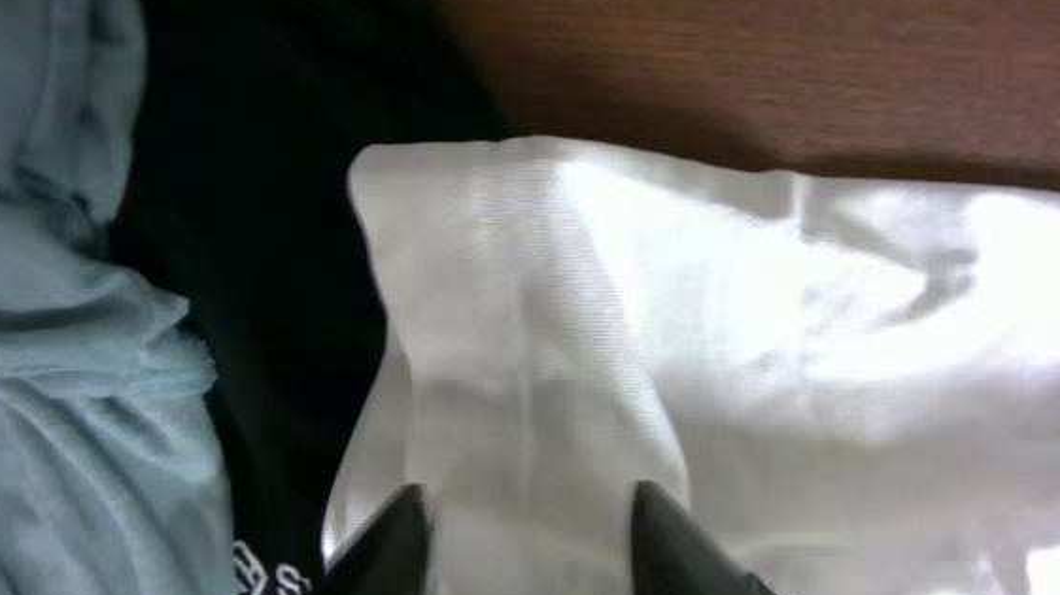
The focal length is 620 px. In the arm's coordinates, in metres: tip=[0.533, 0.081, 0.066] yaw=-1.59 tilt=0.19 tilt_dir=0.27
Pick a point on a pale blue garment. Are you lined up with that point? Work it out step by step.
Pale blue garment: pixel (82, 497)
Going straight down, the gripper lands at: (534, 457)
Error right in the image ≈ -0.108 m
Error up in the image ≈ -0.029 m
Image right, in the arm's axes = (cos(yaw), sin(yaw)) = (cos(-1.59), sin(-1.59)) = (-0.019, -1.000)
Image up, in the arm's axes = (-sin(yaw), cos(yaw)) = (1.000, -0.019)
Move = error right × image right + error up × image up = -0.108 × (-0.019, -1.000) + (-0.029) × (1.000, -0.019) = (-0.027, 0.109) m
Goal = tip + move = (0.533, 0.081) + (-0.027, 0.109) = (0.506, 0.190) m
Distance to move = √((-0.027)² + 0.109²) = 0.112 m
Lined up (within 0.02 m)? 0.112 ≥ 0.02, so no
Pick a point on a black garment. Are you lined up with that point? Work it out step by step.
Black garment: pixel (308, 68)
Going straight down, the gripper lands at: (534, 457)
Error right in the image ≈ -0.050 m
Error up in the image ≈ 0.069 m
Image right, in the arm's axes = (cos(yaw), sin(yaw)) = (cos(-1.59), sin(-1.59)) = (-0.019, -1.000)
Image up, in the arm's axes = (-sin(yaw), cos(yaw)) = (1.000, -0.019)
Move = error right × image right + error up × image up = -0.050 × (-0.019, -1.000) + 0.069 × (1.000, -0.019) = (0.070, 0.049) m
Goal = tip + move = (0.533, 0.081) + (0.070, 0.049) = (0.603, 0.130) m
Distance to move = √(0.070² + 0.049²) = 0.085 m
Lined up (within 0.02 m)? 0.085 ≥ 0.02, so no
